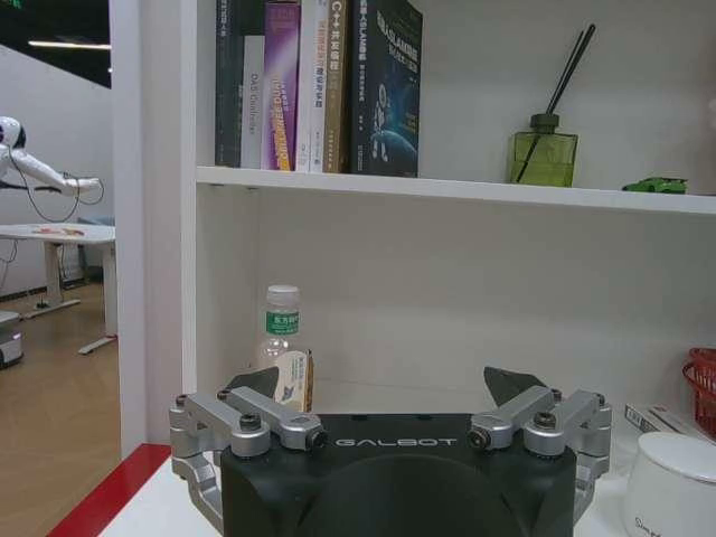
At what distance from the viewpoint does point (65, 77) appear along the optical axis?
3.905 meters

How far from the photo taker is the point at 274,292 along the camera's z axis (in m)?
0.424

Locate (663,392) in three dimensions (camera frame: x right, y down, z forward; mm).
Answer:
(490, 188, 706)

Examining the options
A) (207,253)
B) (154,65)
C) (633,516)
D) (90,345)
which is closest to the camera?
(633,516)

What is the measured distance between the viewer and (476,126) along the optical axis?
66.7 cm

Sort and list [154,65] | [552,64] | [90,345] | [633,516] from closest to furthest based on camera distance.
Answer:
1. [633,516]
2. [552,64]
3. [154,65]
4. [90,345]

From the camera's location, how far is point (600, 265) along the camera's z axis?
685mm

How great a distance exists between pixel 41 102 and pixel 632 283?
4972 mm

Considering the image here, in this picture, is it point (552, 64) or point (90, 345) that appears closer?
point (552, 64)

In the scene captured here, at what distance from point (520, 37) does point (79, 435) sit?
211.9cm

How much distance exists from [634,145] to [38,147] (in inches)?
185.69

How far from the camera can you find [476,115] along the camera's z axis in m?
0.664

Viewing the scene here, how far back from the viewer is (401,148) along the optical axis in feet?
1.978

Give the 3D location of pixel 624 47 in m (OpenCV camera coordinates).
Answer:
(0.383, -0.330, 0.633)

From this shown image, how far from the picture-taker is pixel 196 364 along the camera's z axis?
0.520 metres

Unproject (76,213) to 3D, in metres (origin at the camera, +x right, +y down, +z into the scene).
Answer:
(-2.737, -0.605, 4.239)

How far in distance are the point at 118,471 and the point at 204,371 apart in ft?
1.018

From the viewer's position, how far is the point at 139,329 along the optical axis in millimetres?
772

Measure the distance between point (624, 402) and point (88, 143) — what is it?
207.99 inches

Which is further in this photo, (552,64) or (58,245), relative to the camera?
(58,245)

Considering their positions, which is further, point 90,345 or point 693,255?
point 90,345

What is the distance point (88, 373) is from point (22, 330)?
95.2 cm

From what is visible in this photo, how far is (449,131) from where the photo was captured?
0.670 meters
